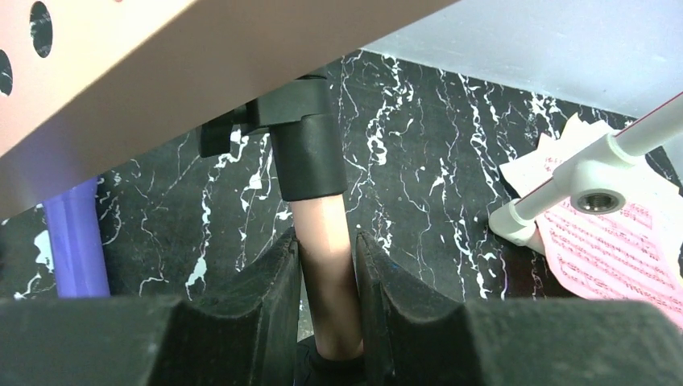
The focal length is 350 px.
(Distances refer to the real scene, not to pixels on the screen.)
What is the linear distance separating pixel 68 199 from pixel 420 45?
47.8cm

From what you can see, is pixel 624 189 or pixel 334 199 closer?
pixel 334 199

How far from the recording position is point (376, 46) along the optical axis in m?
0.519

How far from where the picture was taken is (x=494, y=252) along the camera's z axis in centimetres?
41.5

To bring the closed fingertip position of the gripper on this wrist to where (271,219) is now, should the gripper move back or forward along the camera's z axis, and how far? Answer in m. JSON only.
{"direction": "forward", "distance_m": 0.214}

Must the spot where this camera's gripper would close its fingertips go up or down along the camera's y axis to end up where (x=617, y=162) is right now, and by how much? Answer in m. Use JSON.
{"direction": "up", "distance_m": 0.045}

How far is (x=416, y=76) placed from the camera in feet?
1.722

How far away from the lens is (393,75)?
1.682 feet

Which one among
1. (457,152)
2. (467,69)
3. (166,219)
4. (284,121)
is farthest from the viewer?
(467,69)

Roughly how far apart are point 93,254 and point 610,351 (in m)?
0.338

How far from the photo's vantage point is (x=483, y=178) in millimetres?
465

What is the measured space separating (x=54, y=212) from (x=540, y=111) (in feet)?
2.130

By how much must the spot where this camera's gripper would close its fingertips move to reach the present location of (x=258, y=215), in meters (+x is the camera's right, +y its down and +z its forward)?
(-0.077, 0.003, 0.212)

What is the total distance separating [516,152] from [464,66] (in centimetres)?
15.9

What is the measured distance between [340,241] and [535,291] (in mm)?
374

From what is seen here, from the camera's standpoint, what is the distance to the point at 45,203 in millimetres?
282

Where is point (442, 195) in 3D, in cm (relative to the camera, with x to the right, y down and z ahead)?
(13.4, -0.1, 43.4)

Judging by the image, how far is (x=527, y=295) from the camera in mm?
399

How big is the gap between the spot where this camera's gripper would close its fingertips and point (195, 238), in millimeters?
229

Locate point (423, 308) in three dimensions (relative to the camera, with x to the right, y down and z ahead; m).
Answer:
(0.018, 0.022, 0.070)

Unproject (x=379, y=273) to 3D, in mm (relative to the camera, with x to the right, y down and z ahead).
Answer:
(12, 21, 95)

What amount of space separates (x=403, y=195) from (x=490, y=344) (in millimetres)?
394

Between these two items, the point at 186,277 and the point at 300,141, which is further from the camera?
the point at 186,277

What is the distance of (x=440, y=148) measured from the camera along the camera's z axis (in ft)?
1.541

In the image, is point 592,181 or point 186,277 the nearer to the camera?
point 592,181

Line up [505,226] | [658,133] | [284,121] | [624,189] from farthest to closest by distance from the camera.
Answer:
[505,226] > [624,189] > [658,133] > [284,121]

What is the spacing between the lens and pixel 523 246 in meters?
0.430
